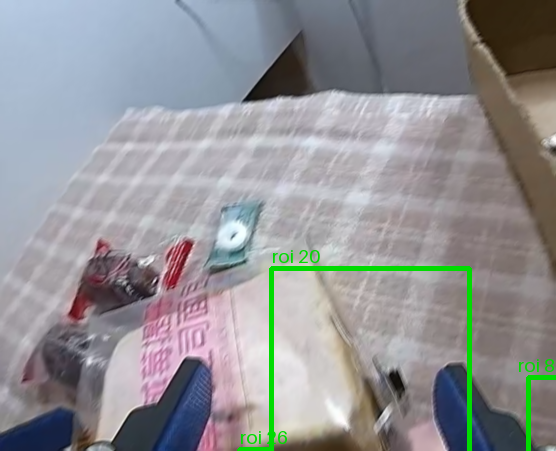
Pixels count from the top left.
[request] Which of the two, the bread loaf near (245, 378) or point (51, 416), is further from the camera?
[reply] point (51, 416)
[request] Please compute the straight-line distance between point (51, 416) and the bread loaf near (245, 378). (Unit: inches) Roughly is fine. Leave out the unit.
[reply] 4
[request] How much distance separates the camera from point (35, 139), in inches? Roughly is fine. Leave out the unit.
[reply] 15
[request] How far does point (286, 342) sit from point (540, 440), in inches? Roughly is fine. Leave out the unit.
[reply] 4
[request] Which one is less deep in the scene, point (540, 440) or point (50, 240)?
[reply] point (540, 440)
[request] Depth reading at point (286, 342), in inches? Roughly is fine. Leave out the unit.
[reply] 5
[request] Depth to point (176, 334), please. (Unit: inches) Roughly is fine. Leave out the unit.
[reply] 6
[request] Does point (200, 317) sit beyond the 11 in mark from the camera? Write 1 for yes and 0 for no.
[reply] 0
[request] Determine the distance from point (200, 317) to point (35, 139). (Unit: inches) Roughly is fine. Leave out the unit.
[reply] 13
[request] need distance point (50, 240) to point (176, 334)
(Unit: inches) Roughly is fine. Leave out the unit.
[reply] 10
